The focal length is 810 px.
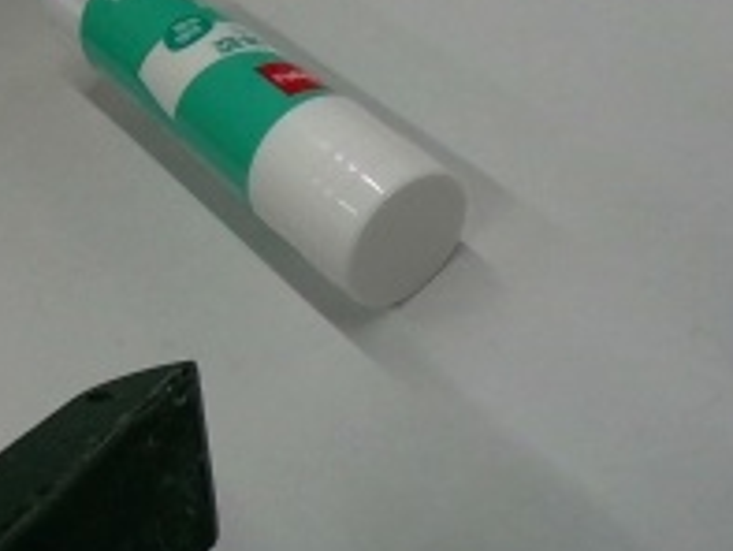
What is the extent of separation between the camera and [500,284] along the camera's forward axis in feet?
0.456

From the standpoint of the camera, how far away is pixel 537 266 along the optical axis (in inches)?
5.47

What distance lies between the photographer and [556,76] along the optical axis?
16.2 centimetres

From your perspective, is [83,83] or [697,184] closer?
[697,184]

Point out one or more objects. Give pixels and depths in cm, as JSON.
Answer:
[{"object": "glue stick", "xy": [247, 117], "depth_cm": 14.0}]

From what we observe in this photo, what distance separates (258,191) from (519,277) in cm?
4.5

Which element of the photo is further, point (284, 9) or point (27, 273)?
point (284, 9)

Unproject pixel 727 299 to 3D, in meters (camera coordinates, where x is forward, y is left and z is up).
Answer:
(0.126, -0.060, -0.004)

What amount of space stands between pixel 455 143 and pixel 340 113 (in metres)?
0.032

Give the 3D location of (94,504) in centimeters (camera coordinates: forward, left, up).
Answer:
(7.3, 2.2, -2.0)

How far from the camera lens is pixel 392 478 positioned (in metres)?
0.125

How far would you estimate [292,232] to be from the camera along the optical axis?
0.135 m

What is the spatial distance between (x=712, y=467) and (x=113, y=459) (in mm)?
82

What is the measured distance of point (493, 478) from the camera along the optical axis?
4.74 inches

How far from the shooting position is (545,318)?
13.3 centimetres

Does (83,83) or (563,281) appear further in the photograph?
(83,83)

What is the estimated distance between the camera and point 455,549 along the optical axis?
11.6cm

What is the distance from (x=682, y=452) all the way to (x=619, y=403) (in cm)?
1.2
